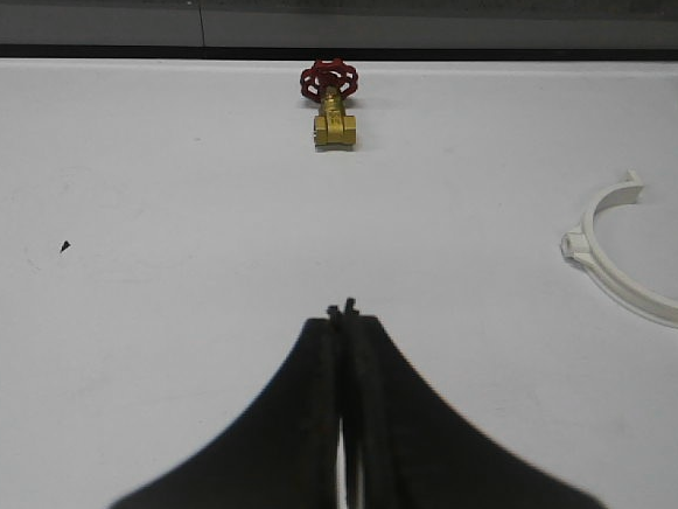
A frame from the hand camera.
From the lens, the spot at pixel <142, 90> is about 0.52 metres away.
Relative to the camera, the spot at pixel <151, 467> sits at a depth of 0.32 metres.
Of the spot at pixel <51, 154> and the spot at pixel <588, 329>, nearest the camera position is the spot at pixel <588, 329>.
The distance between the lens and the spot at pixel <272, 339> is 0.37 metres.
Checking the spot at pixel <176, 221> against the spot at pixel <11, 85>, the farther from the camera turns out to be the spot at pixel <11, 85>.
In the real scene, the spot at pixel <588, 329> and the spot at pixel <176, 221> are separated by 0.30 metres, point to point.
